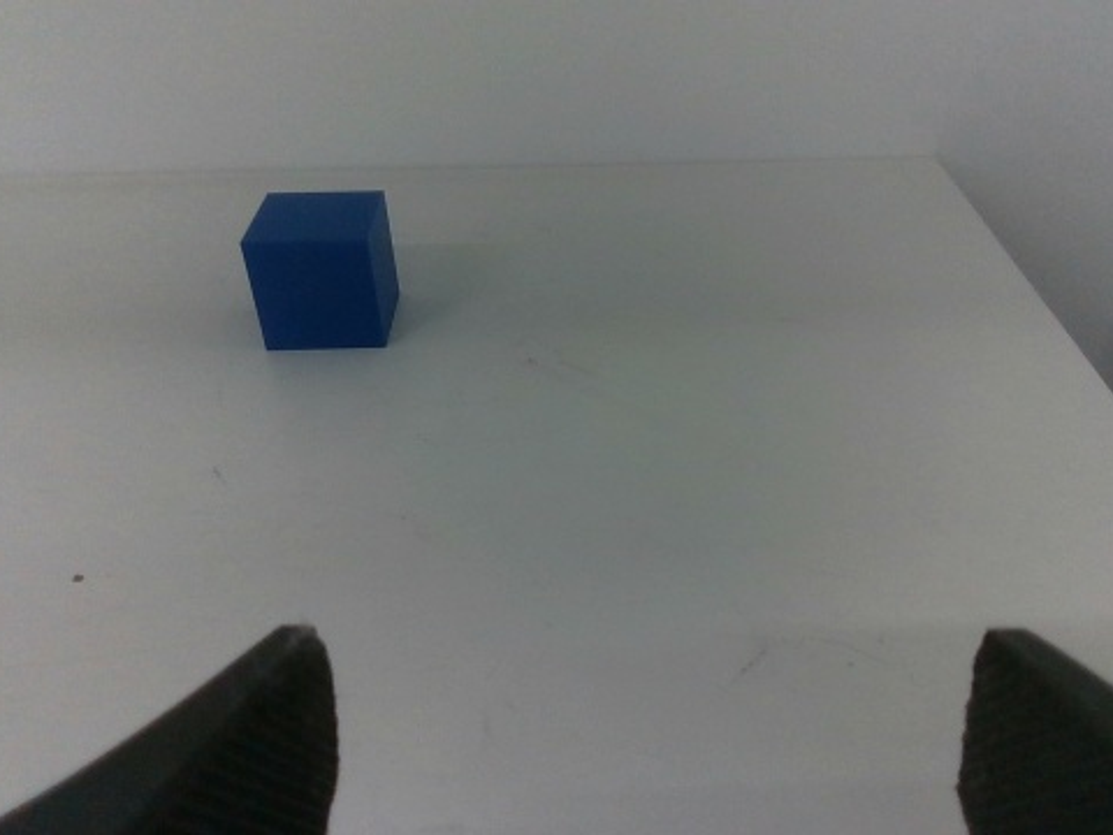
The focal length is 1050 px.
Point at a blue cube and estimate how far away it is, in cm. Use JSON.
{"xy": [316, 242], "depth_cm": 42.6}
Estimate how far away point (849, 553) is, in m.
0.350
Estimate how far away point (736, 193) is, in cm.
59.6
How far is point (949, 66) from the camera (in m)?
0.605
